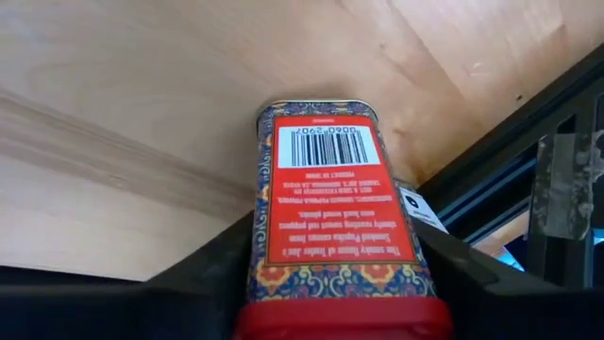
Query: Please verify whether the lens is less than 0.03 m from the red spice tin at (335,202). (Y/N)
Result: N
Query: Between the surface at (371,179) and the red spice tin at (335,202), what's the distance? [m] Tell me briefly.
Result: Just about 0.014 m.
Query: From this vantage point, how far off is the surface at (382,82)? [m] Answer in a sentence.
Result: The depth is 0.129 m.
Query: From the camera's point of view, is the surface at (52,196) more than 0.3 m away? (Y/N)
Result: N
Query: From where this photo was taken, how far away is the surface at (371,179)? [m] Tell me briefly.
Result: Estimated at 0.087 m.
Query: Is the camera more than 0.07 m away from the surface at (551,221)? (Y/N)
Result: Y
